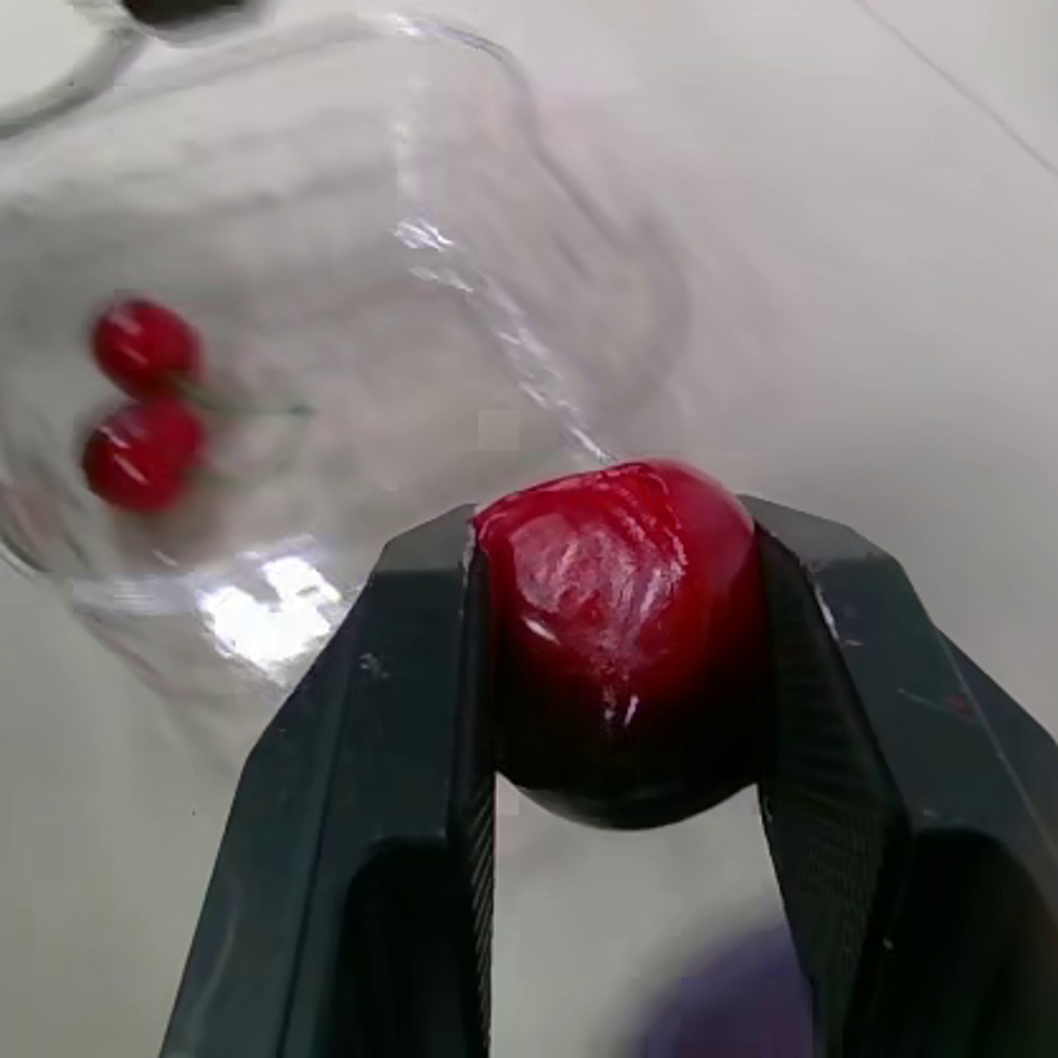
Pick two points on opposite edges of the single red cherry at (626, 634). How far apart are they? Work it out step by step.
Real size ≈ 3.0 cm
Opposite edges: (611, 466), (644, 826)
Size in pixels = √((644 − 611)² + (826 − 466)²) = 362 px
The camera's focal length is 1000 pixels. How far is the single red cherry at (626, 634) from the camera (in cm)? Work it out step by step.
Depth = focal length × real size / size in pixels = 1000 × 3.0 / 362 = 8.3 cm
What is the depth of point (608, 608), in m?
0.08
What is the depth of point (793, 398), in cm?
26.8
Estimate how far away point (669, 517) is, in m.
0.08
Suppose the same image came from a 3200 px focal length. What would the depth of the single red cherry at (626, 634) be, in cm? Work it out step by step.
Depth = focal length × real size / size in pixels = 3200 × 3.0 / 362 = 26.5 cm
